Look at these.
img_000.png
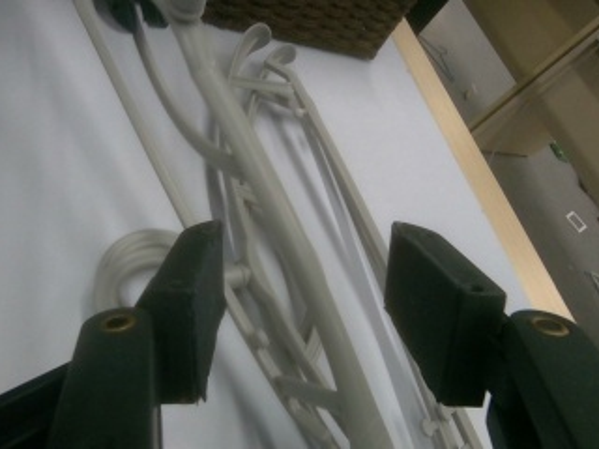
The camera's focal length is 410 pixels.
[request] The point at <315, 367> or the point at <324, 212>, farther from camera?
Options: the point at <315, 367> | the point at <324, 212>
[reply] the point at <324, 212>
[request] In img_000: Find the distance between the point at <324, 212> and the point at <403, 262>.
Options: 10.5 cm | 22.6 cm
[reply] 22.6 cm
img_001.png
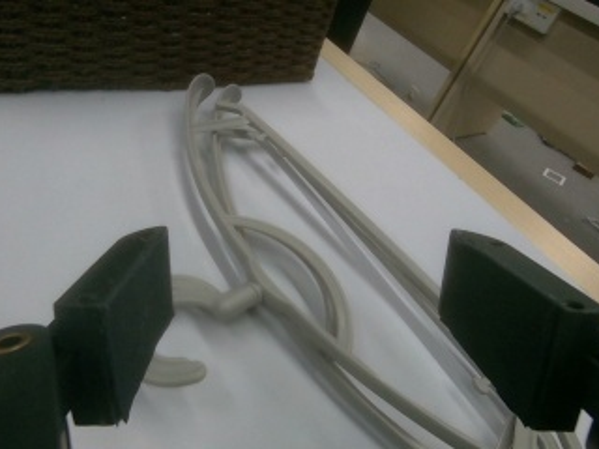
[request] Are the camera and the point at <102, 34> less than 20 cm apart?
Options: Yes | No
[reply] No
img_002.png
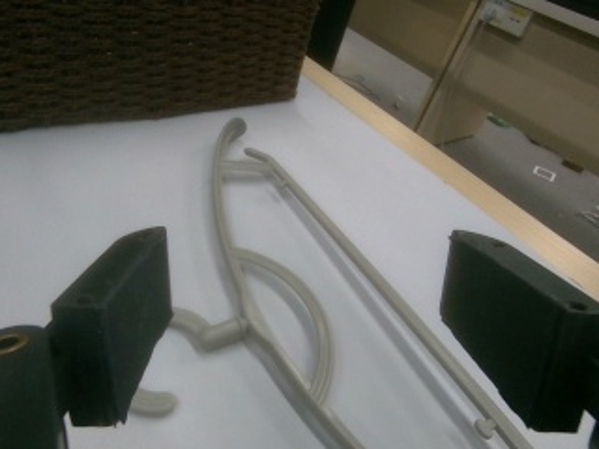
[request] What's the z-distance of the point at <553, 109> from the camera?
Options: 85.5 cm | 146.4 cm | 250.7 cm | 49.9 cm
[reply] 146.4 cm
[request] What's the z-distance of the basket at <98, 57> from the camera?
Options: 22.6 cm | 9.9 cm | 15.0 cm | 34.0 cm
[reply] 34.0 cm
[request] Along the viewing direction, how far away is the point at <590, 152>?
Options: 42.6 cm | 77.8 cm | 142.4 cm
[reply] 142.4 cm
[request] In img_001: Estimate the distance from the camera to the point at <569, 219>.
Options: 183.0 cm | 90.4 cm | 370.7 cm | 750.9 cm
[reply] 183.0 cm
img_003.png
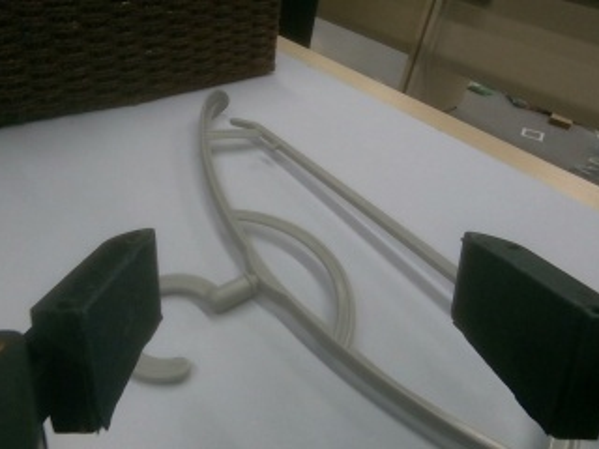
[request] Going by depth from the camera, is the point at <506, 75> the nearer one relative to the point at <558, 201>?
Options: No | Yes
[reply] No
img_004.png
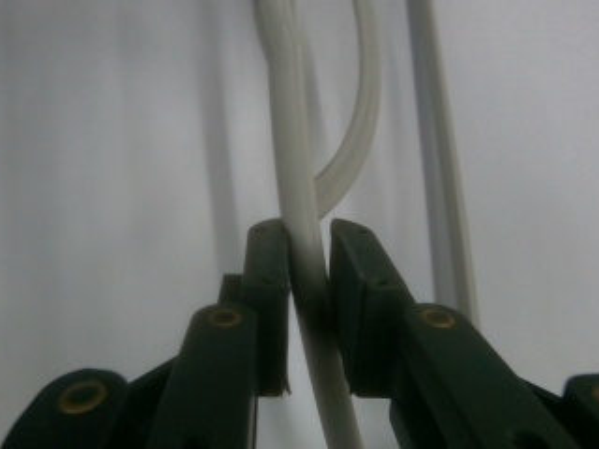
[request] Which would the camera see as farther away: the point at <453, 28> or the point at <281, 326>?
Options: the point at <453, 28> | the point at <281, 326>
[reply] the point at <453, 28>
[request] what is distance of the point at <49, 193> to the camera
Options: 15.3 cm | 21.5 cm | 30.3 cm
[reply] 15.3 cm
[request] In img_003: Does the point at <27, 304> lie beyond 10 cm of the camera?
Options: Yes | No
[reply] Yes
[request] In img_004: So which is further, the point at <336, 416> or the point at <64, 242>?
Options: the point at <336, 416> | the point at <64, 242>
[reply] the point at <64, 242>
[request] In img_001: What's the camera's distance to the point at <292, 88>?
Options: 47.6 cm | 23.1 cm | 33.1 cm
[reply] 47.6 cm
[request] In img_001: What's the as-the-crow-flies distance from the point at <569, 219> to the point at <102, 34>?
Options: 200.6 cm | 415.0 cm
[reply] 200.6 cm
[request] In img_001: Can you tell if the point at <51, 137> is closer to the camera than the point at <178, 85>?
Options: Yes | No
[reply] Yes
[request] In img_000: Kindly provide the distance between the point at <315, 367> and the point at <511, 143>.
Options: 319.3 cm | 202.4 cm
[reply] 202.4 cm
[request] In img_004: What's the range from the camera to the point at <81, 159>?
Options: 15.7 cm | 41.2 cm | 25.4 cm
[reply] 15.7 cm
